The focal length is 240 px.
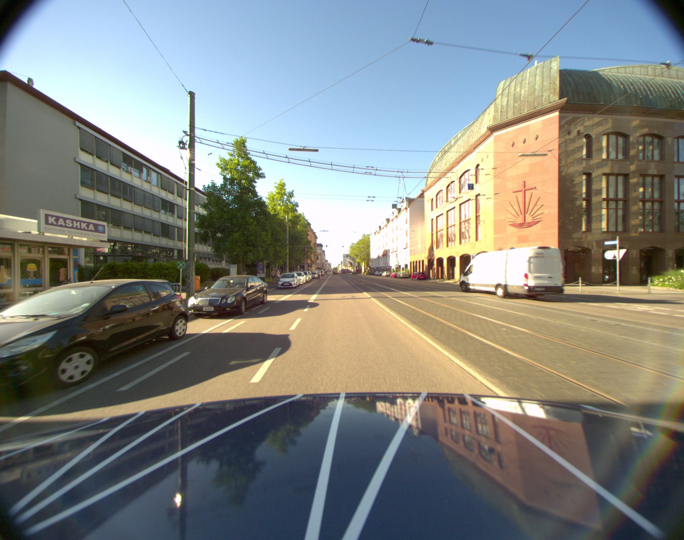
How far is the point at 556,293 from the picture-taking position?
10.6 m

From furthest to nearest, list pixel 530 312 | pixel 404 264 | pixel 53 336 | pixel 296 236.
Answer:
pixel 404 264 > pixel 296 236 > pixel 530 312 > pixel 53 336

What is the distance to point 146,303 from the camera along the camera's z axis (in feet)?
16.4

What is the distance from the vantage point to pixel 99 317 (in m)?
3.93

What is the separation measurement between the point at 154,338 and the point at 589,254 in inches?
1256

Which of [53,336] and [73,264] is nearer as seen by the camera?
[53,336]

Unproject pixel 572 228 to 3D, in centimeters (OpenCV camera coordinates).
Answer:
(2070, -396, 2166)

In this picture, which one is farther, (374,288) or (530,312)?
(374,288)

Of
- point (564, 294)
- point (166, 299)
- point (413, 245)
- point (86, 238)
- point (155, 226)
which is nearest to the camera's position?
point (166, 299)

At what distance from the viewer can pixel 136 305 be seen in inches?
189

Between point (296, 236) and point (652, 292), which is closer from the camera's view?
point (652, 292)

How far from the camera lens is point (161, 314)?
519 cm

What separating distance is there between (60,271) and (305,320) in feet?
47.4

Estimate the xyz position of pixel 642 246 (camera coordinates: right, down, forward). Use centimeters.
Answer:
(2787, -244, 2233)

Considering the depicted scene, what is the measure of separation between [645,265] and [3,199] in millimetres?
57682

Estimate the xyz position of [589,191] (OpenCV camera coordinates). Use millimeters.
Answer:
(22623, -7480, 22074)

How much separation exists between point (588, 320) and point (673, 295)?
1585 centimetres

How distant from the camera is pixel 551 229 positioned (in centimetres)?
2169

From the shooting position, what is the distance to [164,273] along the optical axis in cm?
1723

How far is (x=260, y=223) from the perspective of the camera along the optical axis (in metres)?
23.8

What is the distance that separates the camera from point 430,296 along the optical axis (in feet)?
45.7

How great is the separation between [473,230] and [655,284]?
579 inches

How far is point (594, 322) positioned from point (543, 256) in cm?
448
